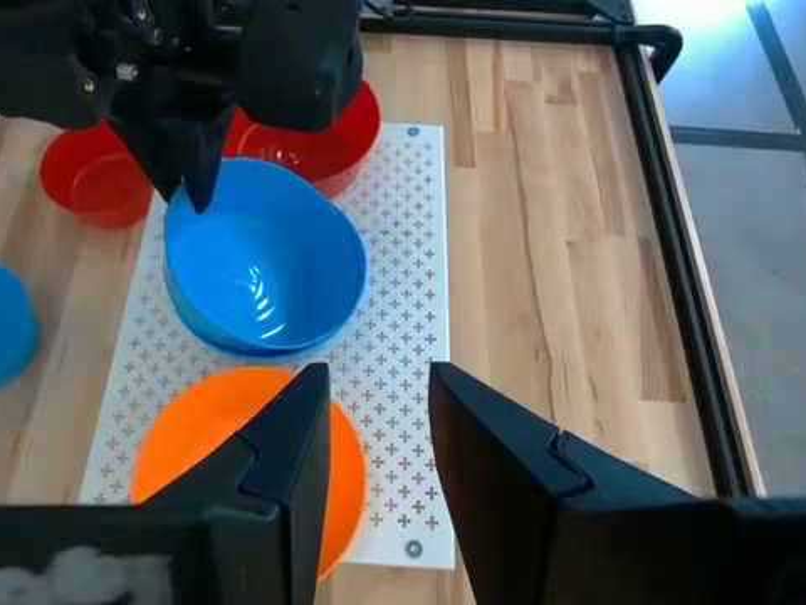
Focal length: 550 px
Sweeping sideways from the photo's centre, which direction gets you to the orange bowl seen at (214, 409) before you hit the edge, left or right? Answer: left
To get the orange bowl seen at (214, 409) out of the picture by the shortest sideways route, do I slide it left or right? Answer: left
